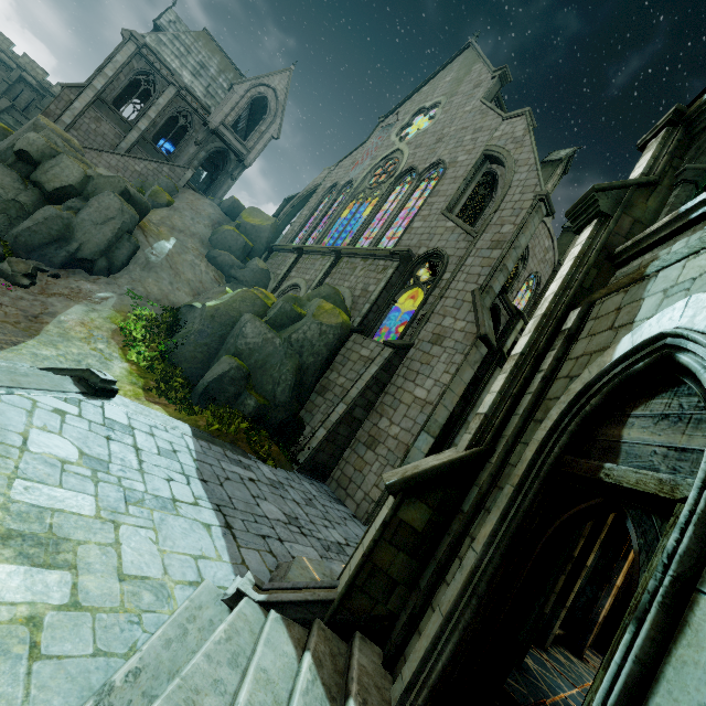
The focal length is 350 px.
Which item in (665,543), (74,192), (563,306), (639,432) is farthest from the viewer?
(74,192)

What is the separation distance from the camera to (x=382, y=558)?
4363 mm

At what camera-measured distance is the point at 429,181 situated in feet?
67.5

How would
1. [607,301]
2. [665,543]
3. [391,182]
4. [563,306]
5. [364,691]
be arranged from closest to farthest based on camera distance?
[665,543] < [364,691] < [607,301] < [563,306] < [391,182]

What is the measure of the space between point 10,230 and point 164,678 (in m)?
20.2

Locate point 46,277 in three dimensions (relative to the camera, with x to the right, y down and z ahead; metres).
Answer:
(-12.36, -3.05, 14.26)

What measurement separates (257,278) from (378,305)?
481 inches

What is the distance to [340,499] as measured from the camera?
1262 cm

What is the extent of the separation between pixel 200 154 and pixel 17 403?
32.3 m

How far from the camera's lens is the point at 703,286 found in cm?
283

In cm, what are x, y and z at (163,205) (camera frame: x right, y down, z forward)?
(-1319, -1027, 2461)

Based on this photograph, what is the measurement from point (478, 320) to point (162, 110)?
31291 millimetres

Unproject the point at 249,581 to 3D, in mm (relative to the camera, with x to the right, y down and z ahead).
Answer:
(-1354, 3004, 4633)

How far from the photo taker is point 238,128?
38.0 m

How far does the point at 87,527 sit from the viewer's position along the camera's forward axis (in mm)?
4160

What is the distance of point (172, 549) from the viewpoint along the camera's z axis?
4707 millimetres

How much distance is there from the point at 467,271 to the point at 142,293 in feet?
48.7

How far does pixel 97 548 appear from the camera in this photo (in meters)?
3.96

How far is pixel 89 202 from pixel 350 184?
17740 mm

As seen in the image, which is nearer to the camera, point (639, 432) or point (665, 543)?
point (665, 543)

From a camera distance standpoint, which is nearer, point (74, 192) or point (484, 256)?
point (484, 256)

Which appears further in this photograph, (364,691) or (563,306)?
(563,306)

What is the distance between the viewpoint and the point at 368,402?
1370cm
